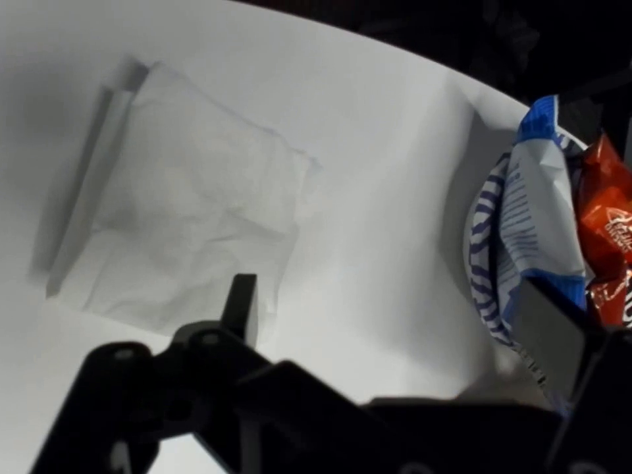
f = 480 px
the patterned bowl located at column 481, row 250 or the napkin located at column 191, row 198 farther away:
patterned bowl
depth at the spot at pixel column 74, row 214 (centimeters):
19.5
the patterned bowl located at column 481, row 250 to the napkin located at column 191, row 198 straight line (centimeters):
17.4
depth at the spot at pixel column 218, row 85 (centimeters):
22.9
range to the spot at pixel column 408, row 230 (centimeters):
30.9
